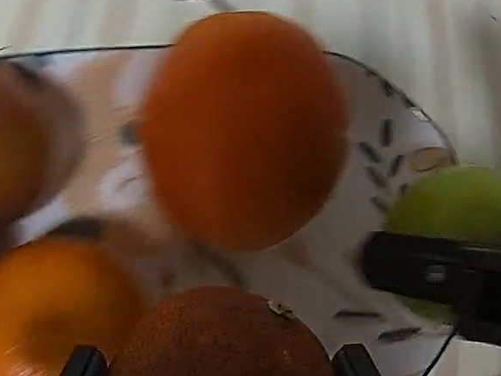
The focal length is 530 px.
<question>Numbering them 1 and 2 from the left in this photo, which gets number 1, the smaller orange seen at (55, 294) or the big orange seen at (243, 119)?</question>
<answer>the smaller orange</answer>
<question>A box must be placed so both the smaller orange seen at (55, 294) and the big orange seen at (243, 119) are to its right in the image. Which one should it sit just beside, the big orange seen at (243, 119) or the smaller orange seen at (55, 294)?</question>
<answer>the smaller orange</answer>
